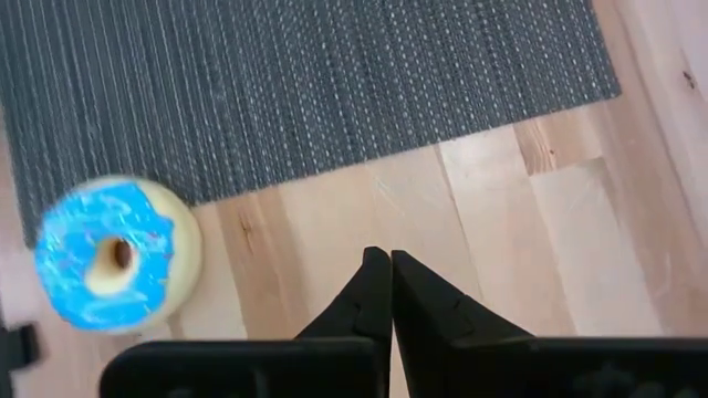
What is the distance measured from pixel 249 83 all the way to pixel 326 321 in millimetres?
176

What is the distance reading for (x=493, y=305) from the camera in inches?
7.66

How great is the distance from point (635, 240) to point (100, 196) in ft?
0.915

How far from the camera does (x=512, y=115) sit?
20.1 cm

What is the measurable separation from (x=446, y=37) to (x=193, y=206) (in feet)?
0.565

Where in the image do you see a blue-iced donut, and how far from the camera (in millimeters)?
[108,254], 182 millimeters

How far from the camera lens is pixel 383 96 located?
0.204 metres

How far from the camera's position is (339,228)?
0.656ft

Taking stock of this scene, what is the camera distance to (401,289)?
3.39 inches

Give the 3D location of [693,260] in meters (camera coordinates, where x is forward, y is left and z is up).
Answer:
(0.193, -0.182, -0.031)

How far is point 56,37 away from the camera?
21.2 cm

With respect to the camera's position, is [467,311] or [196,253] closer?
[467,311]

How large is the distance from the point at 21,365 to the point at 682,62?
0.402 metres

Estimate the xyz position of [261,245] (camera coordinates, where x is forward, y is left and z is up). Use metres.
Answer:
(0.200, 0.052, -0.024)

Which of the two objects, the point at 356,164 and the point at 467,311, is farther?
the point at 356,164

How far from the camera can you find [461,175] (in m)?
0.200

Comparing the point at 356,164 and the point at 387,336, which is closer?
the point at 387,336

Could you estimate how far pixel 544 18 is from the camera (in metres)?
0.204
